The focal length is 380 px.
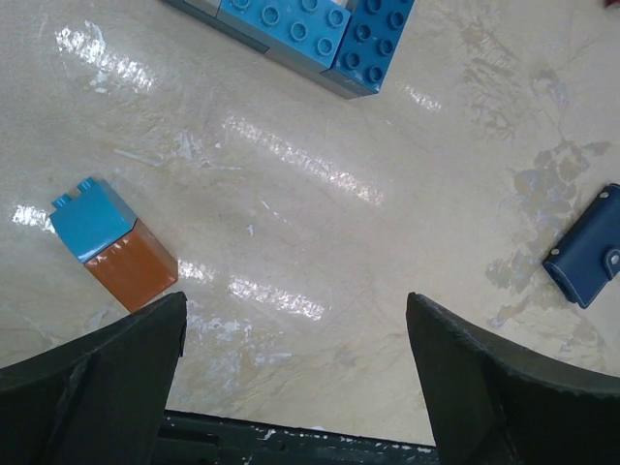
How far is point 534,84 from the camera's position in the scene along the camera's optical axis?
1.001ft

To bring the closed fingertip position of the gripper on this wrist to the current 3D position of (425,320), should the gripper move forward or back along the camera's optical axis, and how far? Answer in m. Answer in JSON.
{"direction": "back", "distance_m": 0.028}

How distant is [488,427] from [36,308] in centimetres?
24.7

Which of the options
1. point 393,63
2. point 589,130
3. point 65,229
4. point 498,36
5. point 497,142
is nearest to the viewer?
point 65,229

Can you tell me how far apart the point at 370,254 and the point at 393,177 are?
0.199ft

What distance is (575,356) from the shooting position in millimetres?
420

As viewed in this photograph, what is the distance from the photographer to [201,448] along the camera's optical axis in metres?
0.280

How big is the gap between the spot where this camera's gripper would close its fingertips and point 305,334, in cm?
15.1

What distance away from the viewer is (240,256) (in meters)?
0.256

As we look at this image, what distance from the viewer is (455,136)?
0.291m

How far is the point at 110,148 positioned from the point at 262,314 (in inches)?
5.70

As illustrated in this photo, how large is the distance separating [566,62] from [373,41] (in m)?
0.206

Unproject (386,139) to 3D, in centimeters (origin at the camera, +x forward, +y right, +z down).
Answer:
(27.2, 5.0, -7.0)

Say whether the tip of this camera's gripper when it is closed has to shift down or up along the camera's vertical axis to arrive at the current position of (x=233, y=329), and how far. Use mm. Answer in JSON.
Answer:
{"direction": "down", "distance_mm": 43}

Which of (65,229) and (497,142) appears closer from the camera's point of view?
(65,229)

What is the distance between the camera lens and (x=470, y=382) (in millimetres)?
87

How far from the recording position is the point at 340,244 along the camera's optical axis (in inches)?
11.05

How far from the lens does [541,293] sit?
37.2cm

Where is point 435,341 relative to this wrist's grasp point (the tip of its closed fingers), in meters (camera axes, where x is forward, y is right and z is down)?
(-0.036, 0.044, 0.007)

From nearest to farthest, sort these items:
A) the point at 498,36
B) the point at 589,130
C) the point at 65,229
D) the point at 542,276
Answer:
the point at 65,229 < the point at 498,36 < the point at 589,130 < the point at 542,276

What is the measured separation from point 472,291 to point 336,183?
0.555 feet

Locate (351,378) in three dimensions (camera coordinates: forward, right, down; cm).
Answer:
(31.6, 2.9, 12.0)

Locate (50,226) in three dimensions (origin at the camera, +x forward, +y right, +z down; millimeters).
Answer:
(213, -151, -5)

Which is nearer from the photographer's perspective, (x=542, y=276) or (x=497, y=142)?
(x=497, y=142)

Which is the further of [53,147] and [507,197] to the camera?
[507,197]

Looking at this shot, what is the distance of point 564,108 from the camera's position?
1.056 ft

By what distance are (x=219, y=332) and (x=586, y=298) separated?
0.353m
